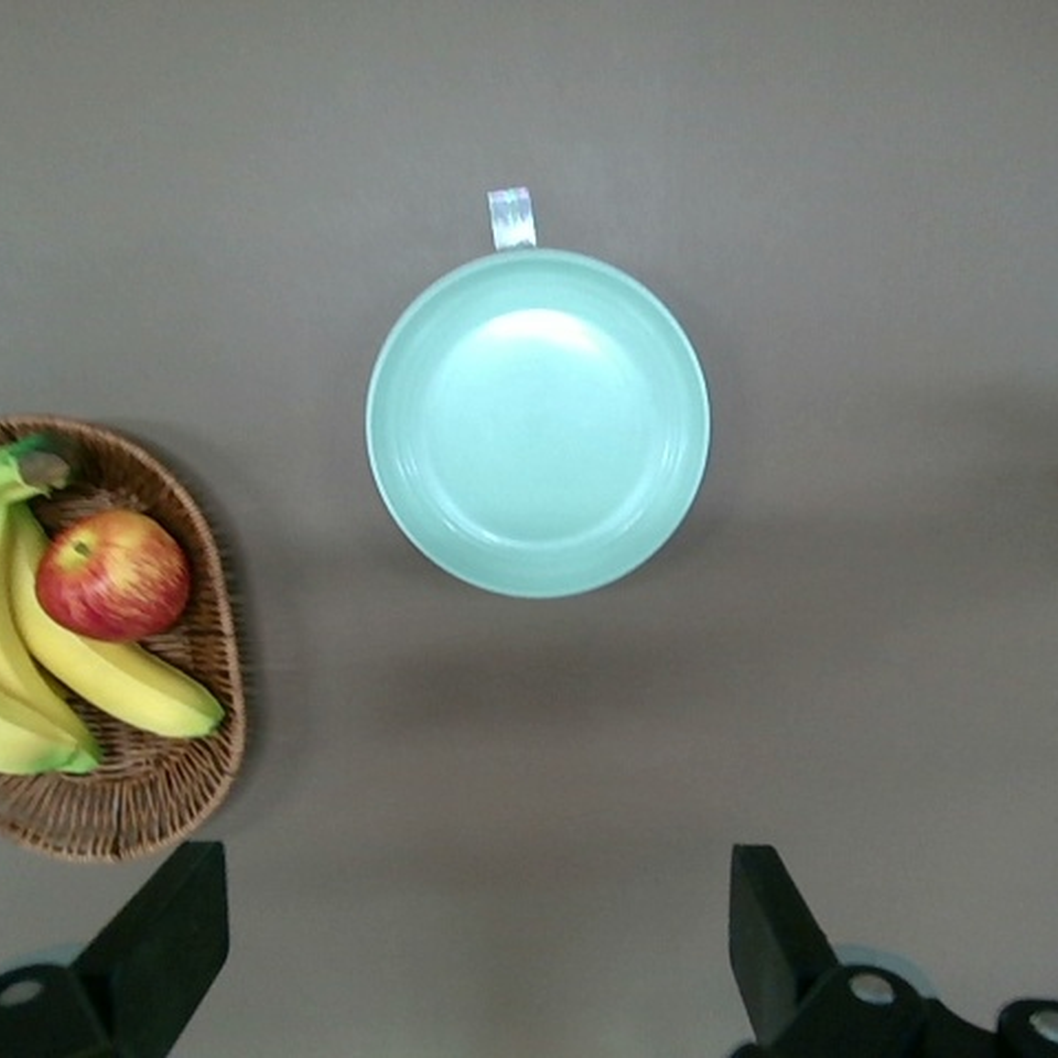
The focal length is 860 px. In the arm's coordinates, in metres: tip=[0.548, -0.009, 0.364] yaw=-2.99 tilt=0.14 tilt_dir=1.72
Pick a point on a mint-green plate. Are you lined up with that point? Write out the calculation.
Mint-green plate: pixel (541, 406)
Spot straight below the gripper: (518, 504)
Offset right in the picture ≈ 0.014 m
Offset up in the picture ≈ 0.059 m
Picture right, in the arm's axes = (cos(yaw), sin(yaw)) = (cos(-2.99), sin(-2.99)) = (-0.989, -0.151)
Picture up, in the arm's axes = (-sin(yaw), cos(yaw)) = (0.151, -0.989)
Move = offset right × picture right + offset up × picture up = 0.014 × (-0.989, -0.151) + 0.059 × (0.151, -0.989) = (-0.005, -0.060) m
Target = tip + move = (0.548, -0.009) + (-0.005, -0.060) = (0.543, -0.069) m
Distance to move = √((-0.005)² + (-0.060)²) = 0.060 m
Lined up (within 0.02 m)? 0.060 ≥ 0.02, so no
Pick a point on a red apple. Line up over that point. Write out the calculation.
Red apple: pixel (115, 574)
Spot straight below the gripper: (518, 504)
Offset right in the picture ≈ -0.221 m
Offset up in the picture ≈ -0.024 m
Picture right, in the arm's axes = (cos(yaw), sin(yaw)) = (cos(-2.99), sin(-2.99)) = (-0.989, -0.151)
Picture up, in the arm's axes = (-sin(yaw), cos(yaw)) = (0.151, -0.989)
Move = offset right × picture right + offset up × picture up = -0.221 × (-0.989, -0.151) + (-0.024) × (0.151, -0.989) = (0.215, 0.057) m
Target = tip + move = (0.548, -0.009) + (0.215, 0.057) = (0.763, 0.048) m
Distance to move = √(0.215² + 0.057²) = 0.222 m
Lined up to begin with (within 0.02 m)? 0.222 ≥ 0.02, so no
